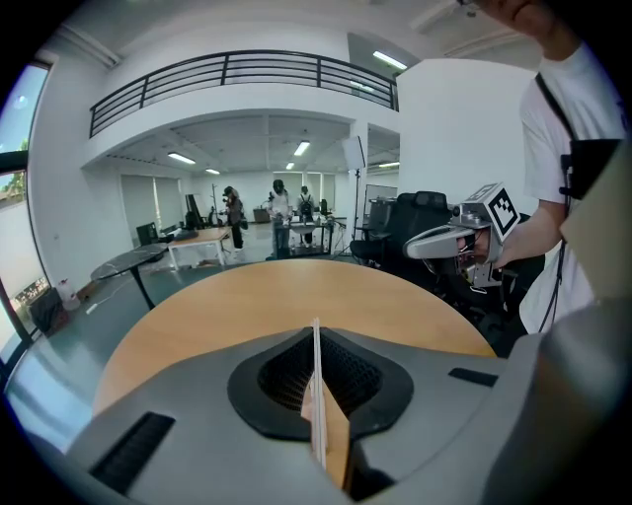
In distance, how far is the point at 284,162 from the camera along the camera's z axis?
4429mm

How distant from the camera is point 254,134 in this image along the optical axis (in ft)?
8.083

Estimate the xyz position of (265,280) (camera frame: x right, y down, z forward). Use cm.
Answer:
(-16.9, 7.9, 50.9)

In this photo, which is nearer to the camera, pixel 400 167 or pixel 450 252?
pixel 450 252

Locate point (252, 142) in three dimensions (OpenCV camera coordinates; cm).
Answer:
(-143.4, -274.1, 286.7)

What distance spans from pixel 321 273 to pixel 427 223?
3.911 feet

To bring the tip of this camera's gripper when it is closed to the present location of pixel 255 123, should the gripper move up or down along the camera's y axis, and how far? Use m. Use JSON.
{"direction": "up", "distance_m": 2.457}

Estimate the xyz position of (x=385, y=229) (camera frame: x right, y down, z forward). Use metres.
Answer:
(0.869, -0.348, 1.673)

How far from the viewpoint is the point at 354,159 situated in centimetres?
149.0

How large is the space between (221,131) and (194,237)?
6.913 feet

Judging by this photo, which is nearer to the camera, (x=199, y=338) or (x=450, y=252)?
(x=450, y=252)

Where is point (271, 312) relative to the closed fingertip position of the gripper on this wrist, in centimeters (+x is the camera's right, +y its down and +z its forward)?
(-11.8, 8.9, 26.3)

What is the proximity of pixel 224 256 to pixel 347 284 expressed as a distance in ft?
11.003

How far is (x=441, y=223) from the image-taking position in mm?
1008

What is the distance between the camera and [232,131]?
2.189 meters

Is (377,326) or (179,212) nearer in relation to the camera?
(377,326)

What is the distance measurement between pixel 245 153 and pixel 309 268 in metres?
4.578

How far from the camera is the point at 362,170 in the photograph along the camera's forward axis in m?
1.939

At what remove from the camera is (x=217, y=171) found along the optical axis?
4257 mm

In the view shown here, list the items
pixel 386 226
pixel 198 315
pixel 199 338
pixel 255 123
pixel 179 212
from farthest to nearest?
pixel 179 212
pixel 255 123
pixel 386 226
pixel 198 315
pixel 199 338

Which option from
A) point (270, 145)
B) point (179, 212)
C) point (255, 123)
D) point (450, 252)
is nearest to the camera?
point (450, 252)

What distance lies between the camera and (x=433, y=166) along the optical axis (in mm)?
1534

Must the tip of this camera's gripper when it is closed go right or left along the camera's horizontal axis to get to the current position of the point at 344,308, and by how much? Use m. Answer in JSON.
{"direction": "right", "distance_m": 0.076}

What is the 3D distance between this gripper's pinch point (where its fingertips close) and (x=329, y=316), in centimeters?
27.2

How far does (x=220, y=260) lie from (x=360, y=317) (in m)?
2.507

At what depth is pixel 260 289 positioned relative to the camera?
461mm

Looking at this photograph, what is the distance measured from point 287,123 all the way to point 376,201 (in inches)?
86.32
